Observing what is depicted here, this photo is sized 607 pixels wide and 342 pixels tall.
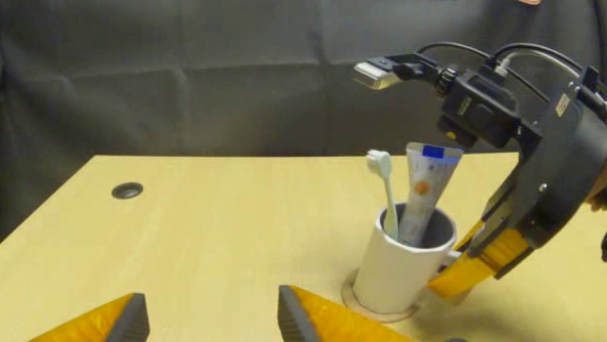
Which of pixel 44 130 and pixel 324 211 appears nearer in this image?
pixel 324 211

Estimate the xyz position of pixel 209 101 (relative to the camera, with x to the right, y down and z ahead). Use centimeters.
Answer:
(-23.2, -19.8, 78.1)

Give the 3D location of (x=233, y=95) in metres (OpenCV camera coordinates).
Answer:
(-0.168, -0.213, 0.781)

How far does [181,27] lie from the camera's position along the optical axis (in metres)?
0.691

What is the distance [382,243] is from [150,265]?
11.51 inches

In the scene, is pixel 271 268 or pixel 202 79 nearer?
pixel 271 268

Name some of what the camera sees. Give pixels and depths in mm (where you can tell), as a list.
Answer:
- pale toothbrush [379,162]: 288 mm
- round coaster [354,303]
- toothpaste tube [429,188]
- wooden desktop [187,232]: 464 mm
- white cup [400,272]: 316 mm

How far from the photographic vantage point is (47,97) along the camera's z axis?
0.712 meters

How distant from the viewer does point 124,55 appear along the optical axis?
2.294ft

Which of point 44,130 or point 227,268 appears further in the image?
point 44,130

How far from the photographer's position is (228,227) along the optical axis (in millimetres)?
487

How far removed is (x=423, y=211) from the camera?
32.8cm

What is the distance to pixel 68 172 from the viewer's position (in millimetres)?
820

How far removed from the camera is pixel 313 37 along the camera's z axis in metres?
0.742

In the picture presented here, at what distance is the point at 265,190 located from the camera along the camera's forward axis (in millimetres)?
598

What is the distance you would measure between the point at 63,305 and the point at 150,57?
0.681m

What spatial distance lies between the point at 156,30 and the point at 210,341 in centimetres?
76.9

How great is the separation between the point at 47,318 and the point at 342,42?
2.778 feet
